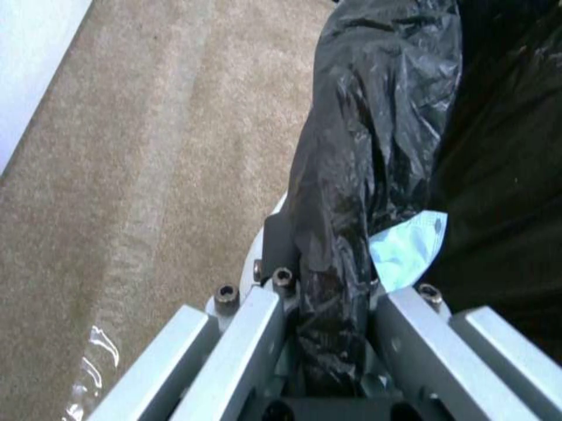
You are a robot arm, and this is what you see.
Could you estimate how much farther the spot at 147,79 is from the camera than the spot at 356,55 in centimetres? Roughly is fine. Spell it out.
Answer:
forty-two centimetres
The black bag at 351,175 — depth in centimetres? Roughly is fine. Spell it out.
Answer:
ten centimetres
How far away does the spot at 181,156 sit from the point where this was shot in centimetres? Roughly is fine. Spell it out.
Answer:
forty-eight centimetres
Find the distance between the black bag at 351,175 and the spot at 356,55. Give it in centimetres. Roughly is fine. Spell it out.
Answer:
four centimetres
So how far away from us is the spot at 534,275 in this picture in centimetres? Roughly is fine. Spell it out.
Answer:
eighteen centimetres
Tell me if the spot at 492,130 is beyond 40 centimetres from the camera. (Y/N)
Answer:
N
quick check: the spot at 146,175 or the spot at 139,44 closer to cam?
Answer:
the spot at 146,175
